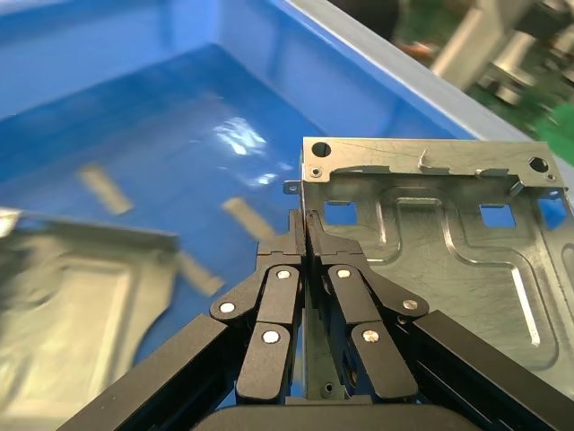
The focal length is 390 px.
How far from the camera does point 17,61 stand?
0.826 feet

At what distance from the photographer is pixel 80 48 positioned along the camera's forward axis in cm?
27.7

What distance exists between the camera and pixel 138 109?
297mm

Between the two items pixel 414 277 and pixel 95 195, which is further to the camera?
pixel 95 195

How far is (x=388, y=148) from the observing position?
17.8cm

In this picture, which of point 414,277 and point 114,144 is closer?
point 414,277

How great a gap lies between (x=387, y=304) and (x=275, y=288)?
3.1 centimetres

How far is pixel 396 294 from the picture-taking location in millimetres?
108

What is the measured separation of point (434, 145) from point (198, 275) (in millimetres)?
145

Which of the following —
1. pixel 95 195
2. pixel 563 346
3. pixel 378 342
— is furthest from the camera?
pixel 95 195

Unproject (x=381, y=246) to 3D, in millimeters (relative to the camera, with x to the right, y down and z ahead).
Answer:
(41, 13, 170)

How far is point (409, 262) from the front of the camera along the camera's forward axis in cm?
16.7

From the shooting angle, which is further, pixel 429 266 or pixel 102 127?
pixel 102 127

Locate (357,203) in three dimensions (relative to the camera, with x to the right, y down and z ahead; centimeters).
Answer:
(3.2, -0.5, 17.8)

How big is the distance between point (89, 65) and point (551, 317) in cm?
32.5

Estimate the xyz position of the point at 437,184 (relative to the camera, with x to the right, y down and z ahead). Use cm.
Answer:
(7.0, -1.4, 18.2)

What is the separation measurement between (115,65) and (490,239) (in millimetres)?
290

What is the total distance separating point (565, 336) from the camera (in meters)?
0.152

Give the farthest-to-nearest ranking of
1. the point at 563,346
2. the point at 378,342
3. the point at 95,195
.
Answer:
the point at 95,195 > the point at 563,346 > the point at 378,342

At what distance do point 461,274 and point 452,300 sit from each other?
0.013 meters

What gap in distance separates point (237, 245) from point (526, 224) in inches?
6.16

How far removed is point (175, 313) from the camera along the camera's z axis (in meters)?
0.210

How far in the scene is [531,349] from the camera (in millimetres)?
151
